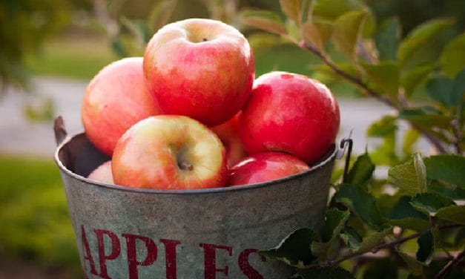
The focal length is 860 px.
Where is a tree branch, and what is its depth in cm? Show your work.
Position in the image: (370, 93)
Opposite edges: (302, 41), (447, 152)
Span in pixels = sqrt((447 - 302)^2 + (152 - 41)^2) = 183 px
Physical span: about 15.7 cm
Distance from the camera = focal length * physical span / span in pixels = 860 * 15.7 / 183 = 73.8 cm
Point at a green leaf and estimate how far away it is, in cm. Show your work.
Position in the image: (294, 248)
Opposite edges: (266, 257), (315, 239)
Span in pixels = sqrt((315 - 266)^2 + (257 - 239)^2) = 52 px
Physical span: about 3.5 cm
Distance from the camera = focal length * physical span / span in pixels = 860 * 3.5 / 52 = 57.9 cm
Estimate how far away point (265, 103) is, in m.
0.647
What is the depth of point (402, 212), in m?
0.636
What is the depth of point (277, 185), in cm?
56.2
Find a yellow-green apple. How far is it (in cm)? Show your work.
Position in the image: (169, 155)
Opposite edges: (113, 153), (225, 156)
Span in pixels = sqrt((225 - 113)^2 + (156 - 153)^2) = 112 px
Physical span: about 7.8 cm
Distance from the camera = focal length * physical span / span in pixels = 860 * 7.8 / 112 = 59.9 cm
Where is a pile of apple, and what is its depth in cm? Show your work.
Position in the image: (203, 114)
Opposite edges: (83, 110), (339, 119)
Span in pixels = sqrt((339 - 83)^2 + (119 - 110)^2) = 256 px
Physical span: about 18.9 cm
Distance from the camera = focal length * physical span / span in pixels = 860 * 18.9 / 256 = 63.5 cm
